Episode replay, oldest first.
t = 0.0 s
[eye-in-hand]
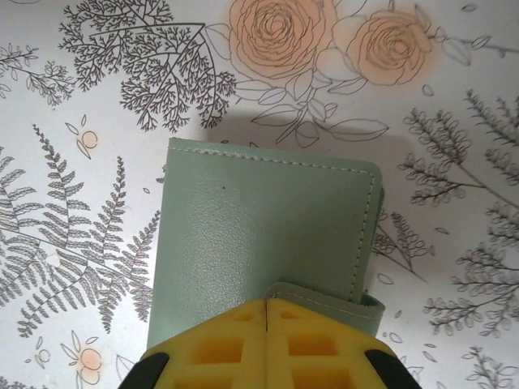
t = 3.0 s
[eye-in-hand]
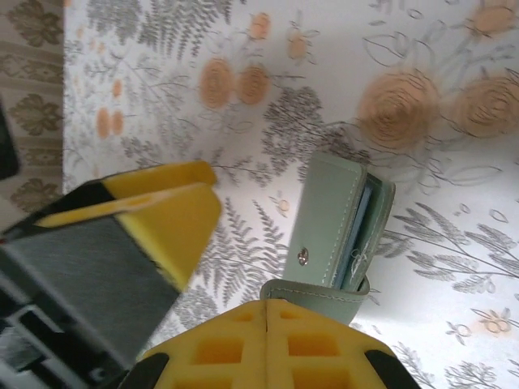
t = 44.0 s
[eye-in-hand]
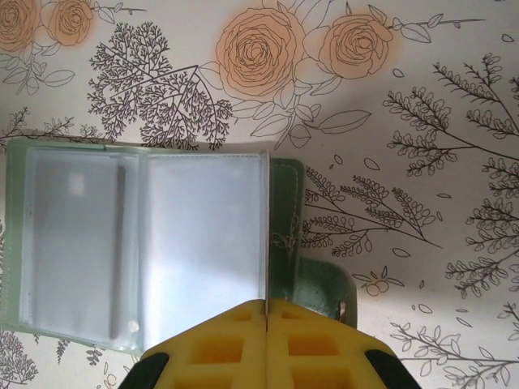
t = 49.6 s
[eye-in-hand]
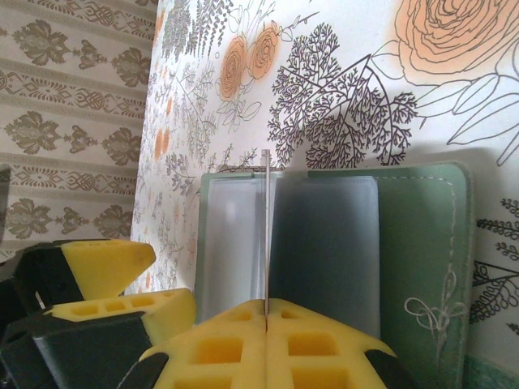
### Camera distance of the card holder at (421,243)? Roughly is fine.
75 mm

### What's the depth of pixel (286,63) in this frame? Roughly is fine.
145 mm

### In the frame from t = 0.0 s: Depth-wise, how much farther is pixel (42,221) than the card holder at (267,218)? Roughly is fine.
44 mm

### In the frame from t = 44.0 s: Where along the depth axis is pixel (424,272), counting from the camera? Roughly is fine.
122 mm

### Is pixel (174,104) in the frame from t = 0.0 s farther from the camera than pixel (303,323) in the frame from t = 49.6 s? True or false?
true

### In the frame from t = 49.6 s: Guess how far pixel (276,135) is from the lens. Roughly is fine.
148 mm

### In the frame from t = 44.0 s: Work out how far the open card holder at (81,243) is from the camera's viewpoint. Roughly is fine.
167 mm

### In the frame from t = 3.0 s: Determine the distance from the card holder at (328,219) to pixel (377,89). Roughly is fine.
79 mm

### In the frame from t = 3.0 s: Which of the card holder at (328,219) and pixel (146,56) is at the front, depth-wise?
the card holder at (328,219)

